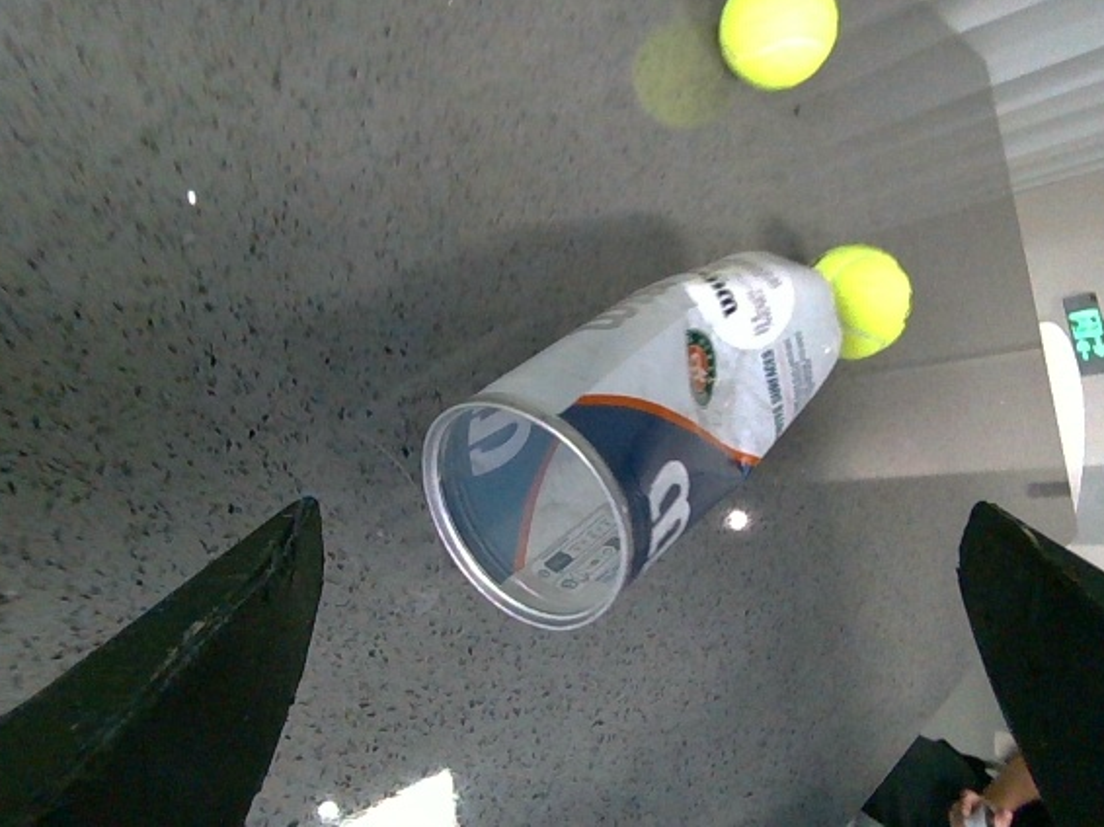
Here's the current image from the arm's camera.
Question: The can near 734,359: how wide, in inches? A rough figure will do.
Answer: 3 in.

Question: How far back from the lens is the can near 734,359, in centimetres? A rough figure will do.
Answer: 28 cm.

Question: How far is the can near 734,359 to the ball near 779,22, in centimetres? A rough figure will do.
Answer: 24 cm.

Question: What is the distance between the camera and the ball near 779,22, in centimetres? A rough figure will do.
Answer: 42 cm.

